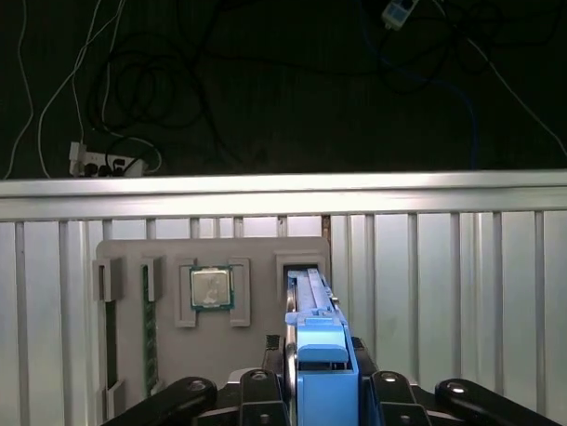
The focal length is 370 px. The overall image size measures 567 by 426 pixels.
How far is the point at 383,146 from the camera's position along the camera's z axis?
1176mm

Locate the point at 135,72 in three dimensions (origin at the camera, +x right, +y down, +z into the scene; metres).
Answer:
(-0.470, -0.446, 1.163)

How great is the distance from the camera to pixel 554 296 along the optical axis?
13.38 inches

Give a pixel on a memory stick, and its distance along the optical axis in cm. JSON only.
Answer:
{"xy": [151, 327], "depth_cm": 31.6}

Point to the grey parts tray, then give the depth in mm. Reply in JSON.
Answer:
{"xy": [259, 253], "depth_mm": 329}

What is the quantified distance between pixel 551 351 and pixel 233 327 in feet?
0.982

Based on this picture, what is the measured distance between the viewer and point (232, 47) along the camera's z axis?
3.812 feet

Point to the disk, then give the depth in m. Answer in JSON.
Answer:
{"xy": [309, 299], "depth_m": 0.188}

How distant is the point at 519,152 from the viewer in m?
1.189

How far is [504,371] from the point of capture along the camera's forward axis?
33.9 cm

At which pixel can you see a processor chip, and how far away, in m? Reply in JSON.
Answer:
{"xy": [210, 287], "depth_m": 0.315}

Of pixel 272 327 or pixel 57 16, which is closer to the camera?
pixel 272 327

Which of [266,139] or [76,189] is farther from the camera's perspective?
[266,139]

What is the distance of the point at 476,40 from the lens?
118.1 cm

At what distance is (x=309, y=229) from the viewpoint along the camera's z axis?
1.104ft

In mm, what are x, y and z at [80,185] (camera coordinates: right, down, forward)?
(-185, -25, 334)

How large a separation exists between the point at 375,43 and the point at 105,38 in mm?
860

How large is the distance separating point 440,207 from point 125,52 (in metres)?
1.165

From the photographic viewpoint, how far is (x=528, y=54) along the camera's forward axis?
118.7 centimetres

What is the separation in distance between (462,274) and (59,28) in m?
1.372

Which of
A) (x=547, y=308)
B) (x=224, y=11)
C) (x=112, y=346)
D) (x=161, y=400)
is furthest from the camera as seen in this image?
(x=224, y=11)
